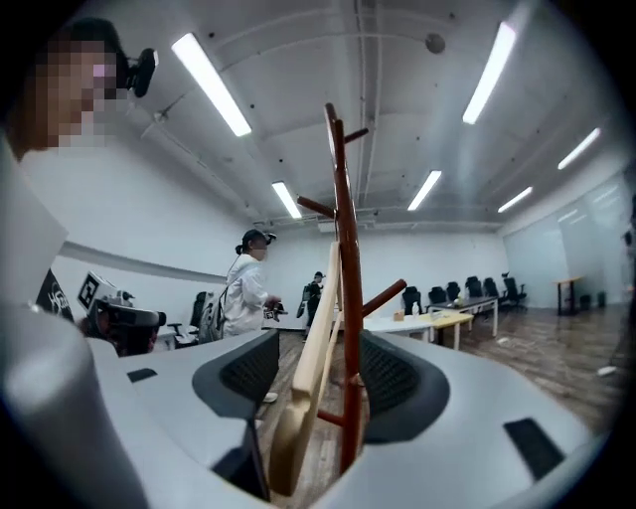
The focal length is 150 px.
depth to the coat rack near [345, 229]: 26 centimeters
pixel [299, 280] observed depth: 421 centimeters
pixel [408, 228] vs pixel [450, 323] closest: Pixel [450, 323]
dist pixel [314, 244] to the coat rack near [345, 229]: 412 centimeters
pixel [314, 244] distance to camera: 436 centimeters
